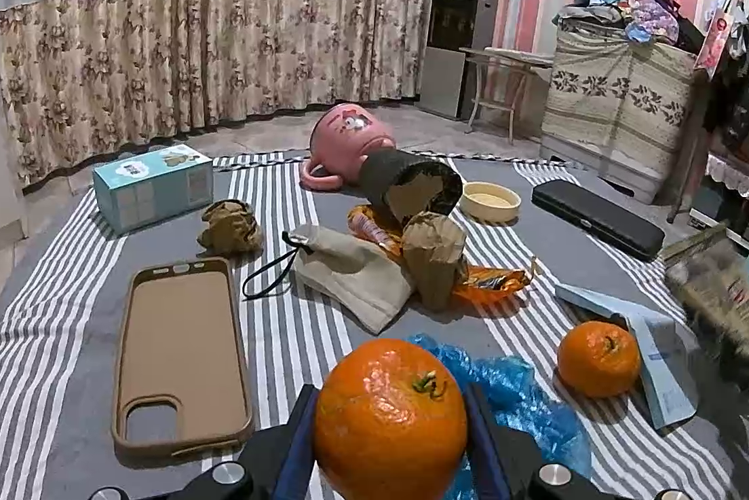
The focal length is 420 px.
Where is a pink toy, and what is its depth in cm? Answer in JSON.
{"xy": [347, 134], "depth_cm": 40.1}
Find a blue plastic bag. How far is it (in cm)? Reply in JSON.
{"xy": [520, 404], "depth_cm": 17.1}
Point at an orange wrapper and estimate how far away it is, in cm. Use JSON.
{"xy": [486, 284], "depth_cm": 28.9}
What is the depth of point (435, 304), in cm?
27.7
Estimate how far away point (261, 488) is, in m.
0.071
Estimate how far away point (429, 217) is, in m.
0.277
